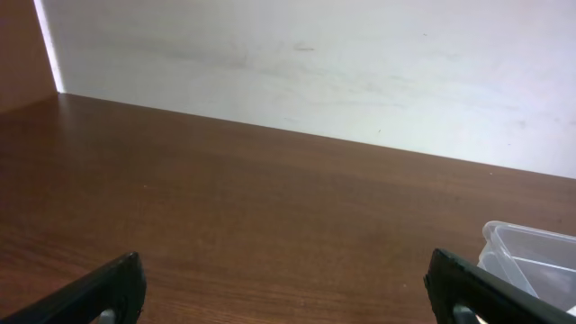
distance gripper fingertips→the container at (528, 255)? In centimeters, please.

27.1

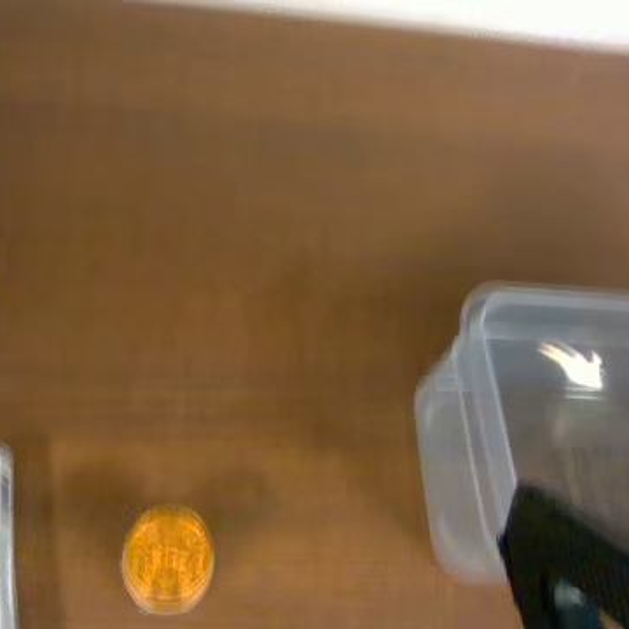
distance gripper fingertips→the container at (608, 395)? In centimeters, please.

37.0

